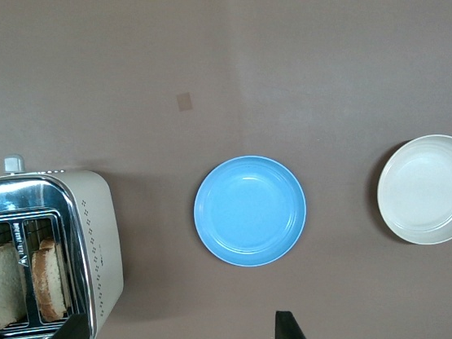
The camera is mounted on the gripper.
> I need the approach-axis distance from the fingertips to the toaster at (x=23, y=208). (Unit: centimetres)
The toaster at (x=23, y=208) is 22.6 cm ahead.
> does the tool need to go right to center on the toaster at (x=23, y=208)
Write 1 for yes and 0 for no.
0
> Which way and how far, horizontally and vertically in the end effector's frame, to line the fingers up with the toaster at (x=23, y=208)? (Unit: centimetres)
The gripper should go 21.3 cm left and 3.1 cm up.
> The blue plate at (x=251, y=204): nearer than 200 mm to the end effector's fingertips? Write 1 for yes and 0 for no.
0
